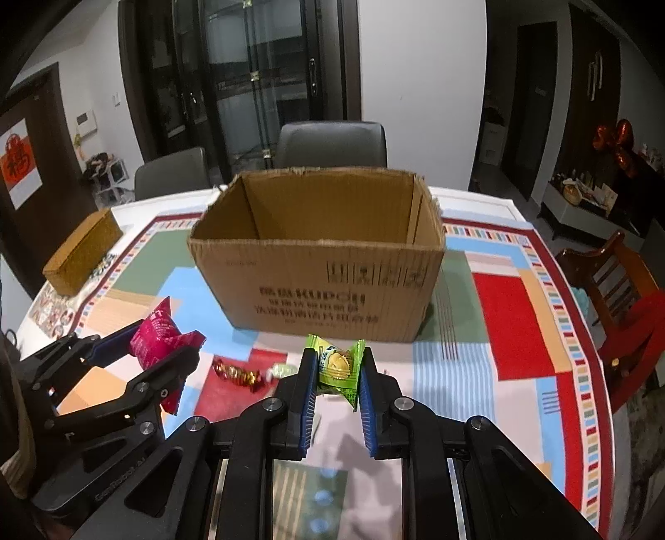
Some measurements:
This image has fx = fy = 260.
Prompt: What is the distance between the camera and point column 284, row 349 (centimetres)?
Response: Around 29.2 centimetres.

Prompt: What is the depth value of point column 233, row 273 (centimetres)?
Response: Estimated at 22.7 centimetres.

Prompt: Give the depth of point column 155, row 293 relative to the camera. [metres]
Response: Somewhere near 0.367 metres.

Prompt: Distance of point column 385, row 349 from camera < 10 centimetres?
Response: No.

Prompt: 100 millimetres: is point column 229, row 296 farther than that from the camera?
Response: Yes.

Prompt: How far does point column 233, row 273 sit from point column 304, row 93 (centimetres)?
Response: ~130.5 centimetres

